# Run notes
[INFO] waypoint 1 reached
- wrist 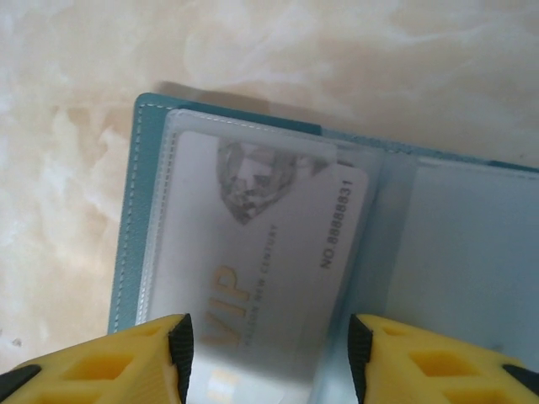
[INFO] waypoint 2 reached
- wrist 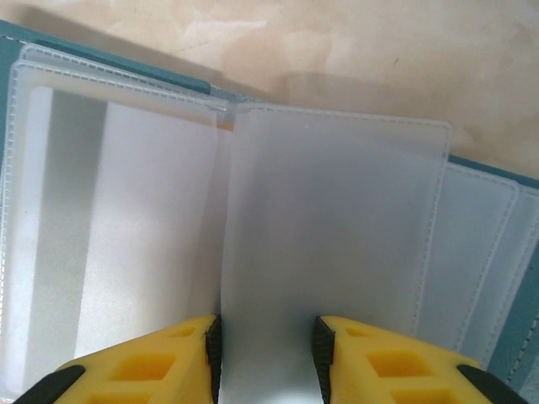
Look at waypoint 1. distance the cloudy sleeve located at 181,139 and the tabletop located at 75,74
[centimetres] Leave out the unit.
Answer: 5.3
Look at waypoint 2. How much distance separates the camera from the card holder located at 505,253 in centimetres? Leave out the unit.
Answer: 8.2
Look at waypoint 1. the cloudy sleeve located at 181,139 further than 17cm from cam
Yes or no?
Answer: no
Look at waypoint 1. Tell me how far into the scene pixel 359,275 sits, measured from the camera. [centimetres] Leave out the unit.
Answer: 9.2
